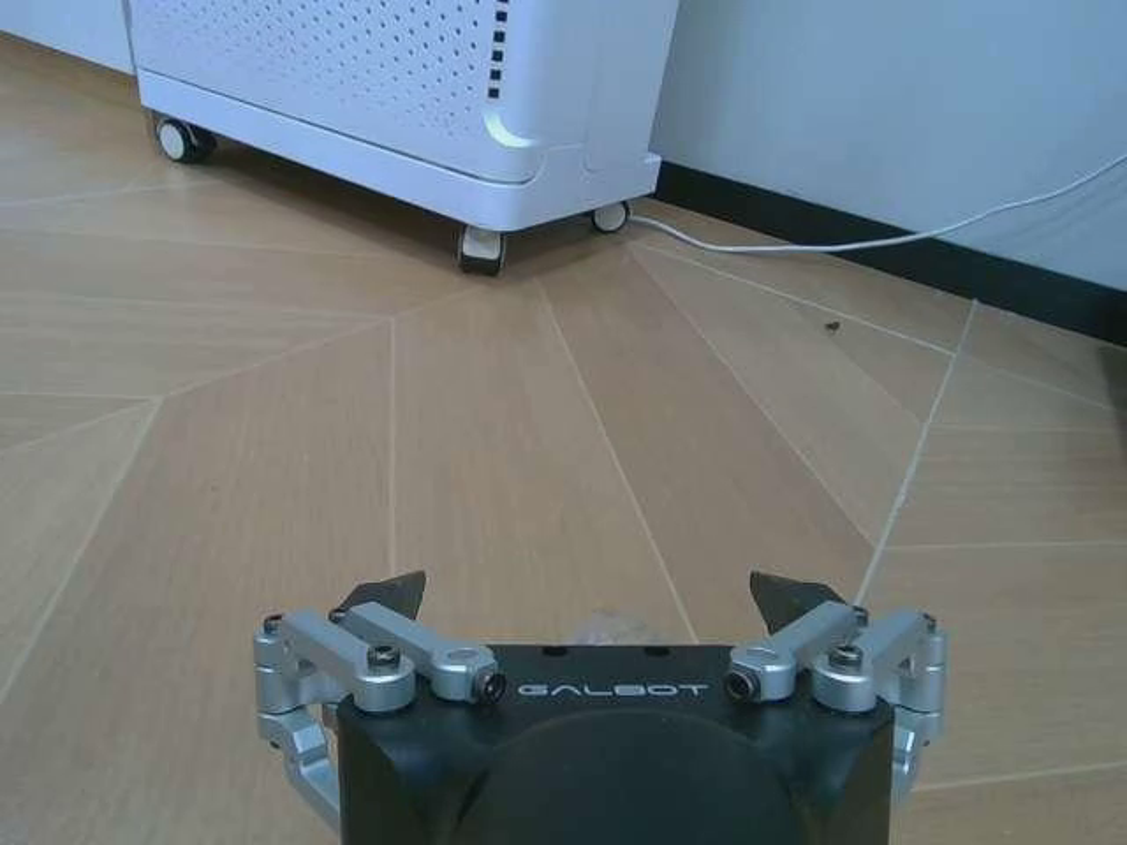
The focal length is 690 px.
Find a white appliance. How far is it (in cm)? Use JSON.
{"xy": [499, 115], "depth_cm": 58.0}
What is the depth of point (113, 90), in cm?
113.1
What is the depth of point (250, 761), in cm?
25.0
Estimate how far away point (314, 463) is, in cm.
40.0
